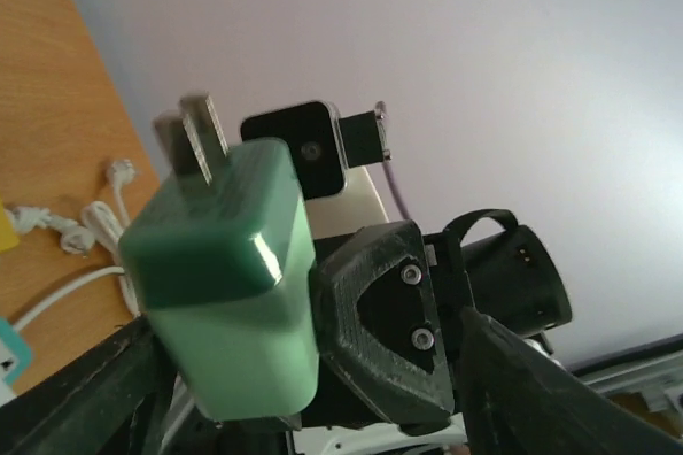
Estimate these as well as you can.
(1) To aim straight at the green plug, how far up or down in the end effector's frame should the gripper travel, in inches?
Solution: Up 1.2 inches.
(2) How far does the green plug sit to either side of the jaws, in inches?
Solution: Left 0.6 inches.
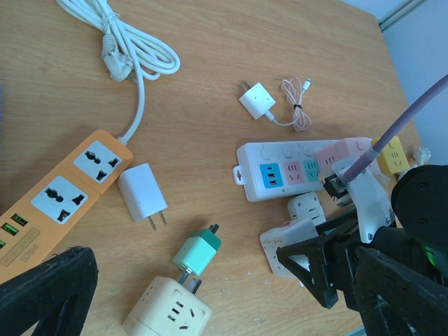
(3) How far does the white power strip at pixel (274, 169) sit to either side of the jaws, in inches?
Solution: Right 2.7 inches.
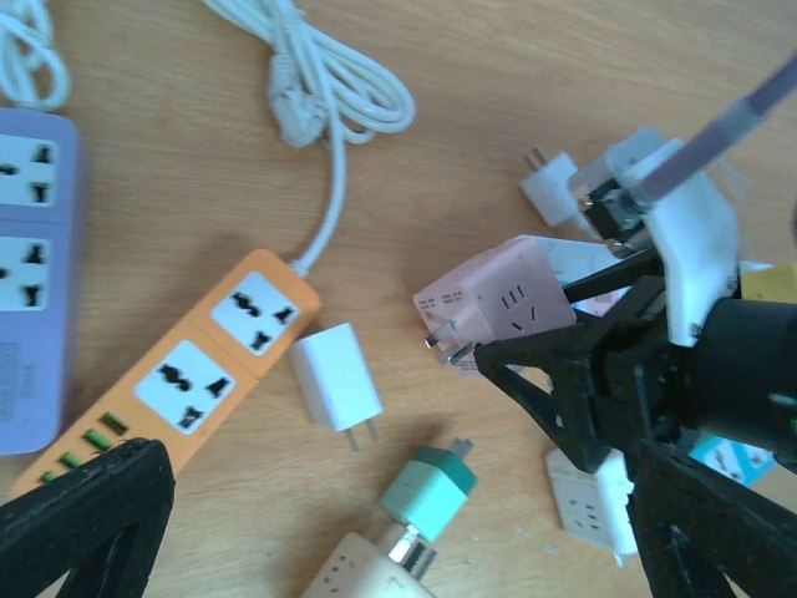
(4) How far does the orange plastic power strip at pixel (197, 373) sit to either side of the jaws, in inches?
Solution: Left 3.9 inches.
